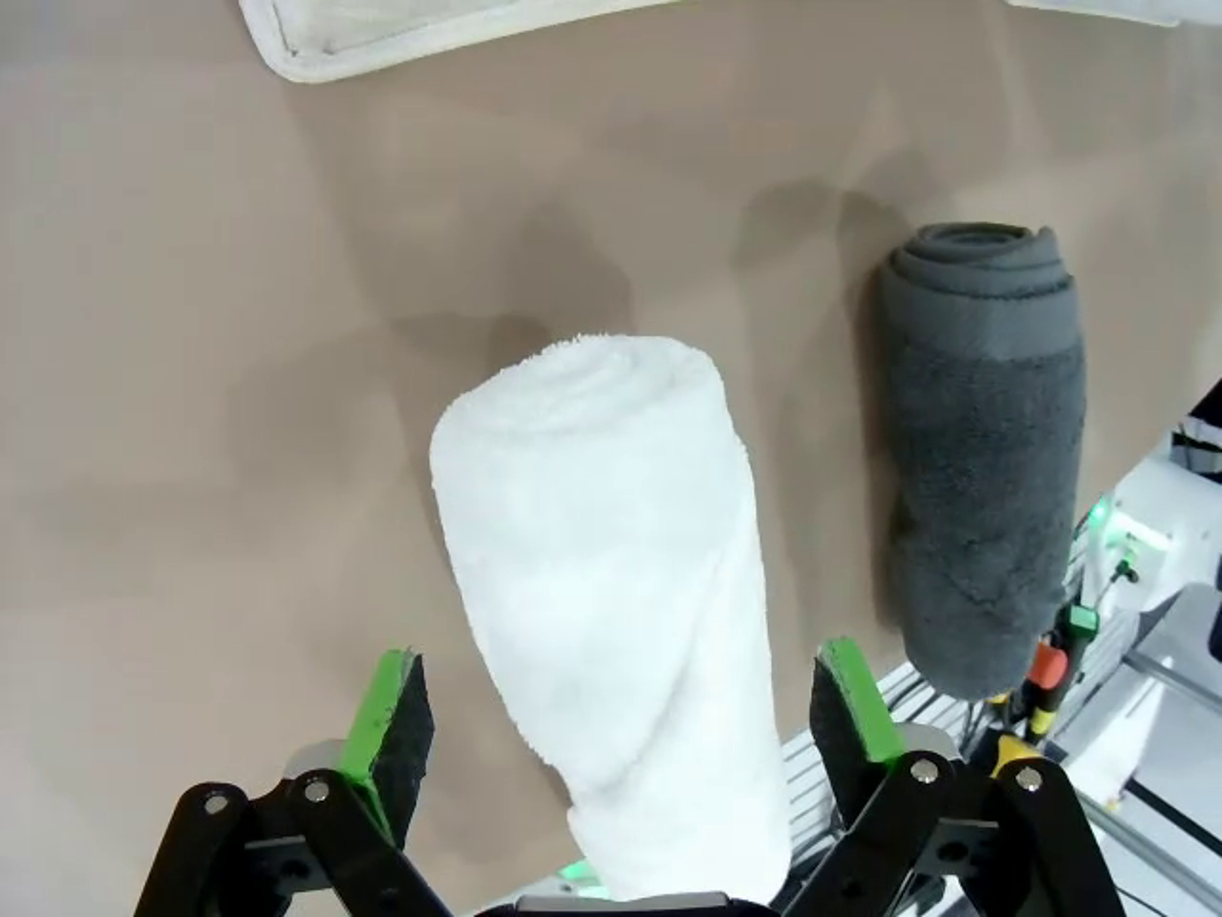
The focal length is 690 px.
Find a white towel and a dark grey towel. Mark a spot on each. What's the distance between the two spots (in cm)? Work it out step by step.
White towel: at (596, 543), depth: about 16.6 cm
Dark grey towel: at (982, 478), depth: about 22.6 cm
Difference across the image: about 13.9 cm
Depth difference = 22.6 - 16.6 = 6.0 cm
Total distance = sqrt(difference across the image^2 + depth difference^2) = sqrt(13.9^2 + 6.0^2) = 15.1 cm
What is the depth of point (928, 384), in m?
0.23
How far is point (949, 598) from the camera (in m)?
0.26
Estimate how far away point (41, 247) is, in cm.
14.3
